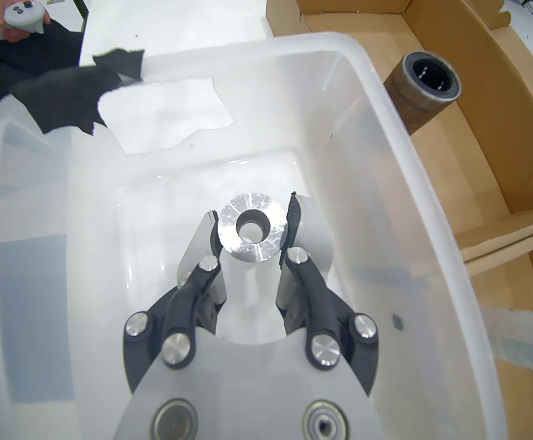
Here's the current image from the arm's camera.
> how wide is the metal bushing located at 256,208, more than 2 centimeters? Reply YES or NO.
YES.
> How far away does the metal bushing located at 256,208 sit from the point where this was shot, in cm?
11.3
